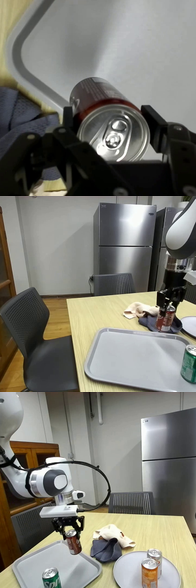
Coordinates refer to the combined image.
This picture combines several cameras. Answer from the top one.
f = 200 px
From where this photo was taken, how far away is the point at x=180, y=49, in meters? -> 0.317 m
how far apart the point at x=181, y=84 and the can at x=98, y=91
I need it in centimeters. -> 21.9 cm
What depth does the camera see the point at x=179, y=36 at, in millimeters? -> 309 mm
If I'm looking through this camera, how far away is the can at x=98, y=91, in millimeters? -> 169 mm
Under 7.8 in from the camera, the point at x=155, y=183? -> yes
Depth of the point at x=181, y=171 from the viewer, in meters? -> 0.083 m
